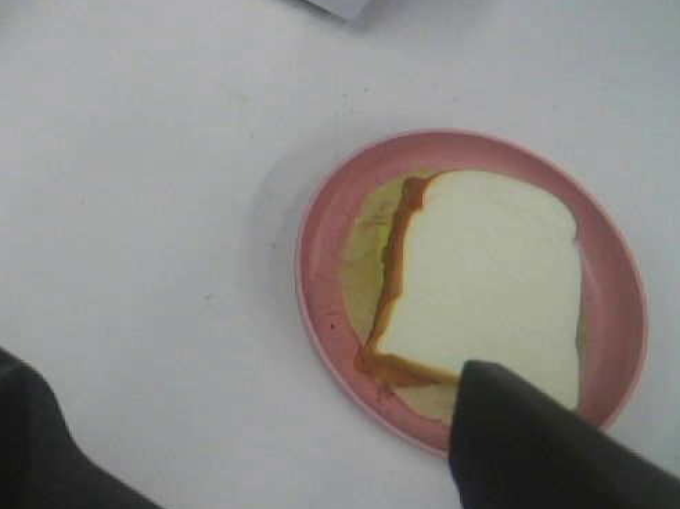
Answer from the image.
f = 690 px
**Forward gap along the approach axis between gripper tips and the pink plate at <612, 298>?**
around 27.3 centimetres

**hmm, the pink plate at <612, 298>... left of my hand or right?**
right

